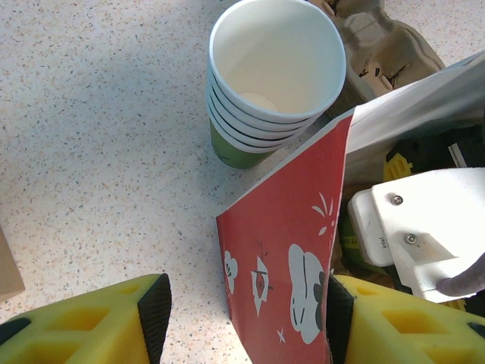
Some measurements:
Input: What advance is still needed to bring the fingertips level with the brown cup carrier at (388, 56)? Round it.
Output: 29 centimetres.
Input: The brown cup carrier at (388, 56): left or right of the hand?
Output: Right.
